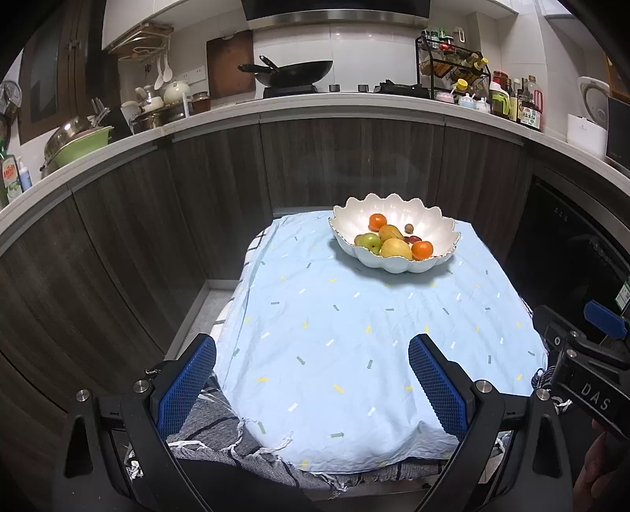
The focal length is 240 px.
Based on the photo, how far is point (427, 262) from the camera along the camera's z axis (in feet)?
1.244

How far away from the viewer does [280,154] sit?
70.3 centimetres

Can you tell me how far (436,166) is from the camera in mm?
667

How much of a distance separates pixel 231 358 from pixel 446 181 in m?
0.800

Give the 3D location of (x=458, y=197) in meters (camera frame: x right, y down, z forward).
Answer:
(0.518, -0.248, 0.718)

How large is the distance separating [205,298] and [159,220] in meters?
0.470

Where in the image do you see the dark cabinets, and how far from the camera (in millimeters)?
(335,166), 714 millimeters

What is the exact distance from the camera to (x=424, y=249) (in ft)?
1.443

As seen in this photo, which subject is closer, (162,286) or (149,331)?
(149,331)

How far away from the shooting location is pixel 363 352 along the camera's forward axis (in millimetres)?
316

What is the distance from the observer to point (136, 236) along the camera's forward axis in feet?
2.006

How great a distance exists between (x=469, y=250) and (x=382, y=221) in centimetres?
22.3

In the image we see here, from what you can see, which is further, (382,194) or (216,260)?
(216,260)

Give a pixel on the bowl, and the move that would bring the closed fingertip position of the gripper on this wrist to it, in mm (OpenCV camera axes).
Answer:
[394,264], offset (138, -41, 261)

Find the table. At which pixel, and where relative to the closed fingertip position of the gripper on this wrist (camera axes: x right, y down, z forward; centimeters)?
(354, 335), offset (6.3, 6.4, 21.1)

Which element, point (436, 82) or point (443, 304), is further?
point (436, 82)

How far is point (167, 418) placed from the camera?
0.192ft

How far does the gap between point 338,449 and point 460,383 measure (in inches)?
8.49

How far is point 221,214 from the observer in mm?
856

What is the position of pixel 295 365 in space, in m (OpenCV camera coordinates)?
(-0.022, 0.130, 0.307)
